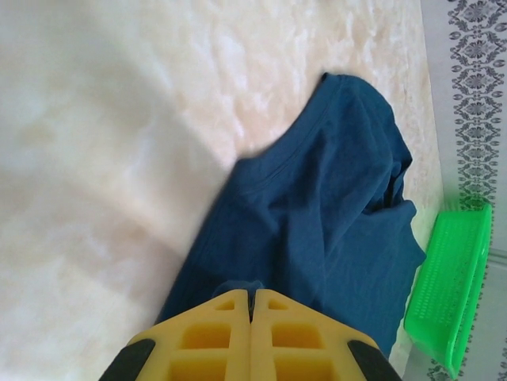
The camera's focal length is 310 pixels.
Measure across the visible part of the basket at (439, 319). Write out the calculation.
Actual size ≈ 32.5 cm
Opposite edges: (430, 355), (466, 211)
Size in the image = sqrt((466 - 430)^2 + (355 - 211)^2) = 148 px
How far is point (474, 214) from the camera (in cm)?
69.1
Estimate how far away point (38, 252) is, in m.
0.146
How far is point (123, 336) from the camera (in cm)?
18.4
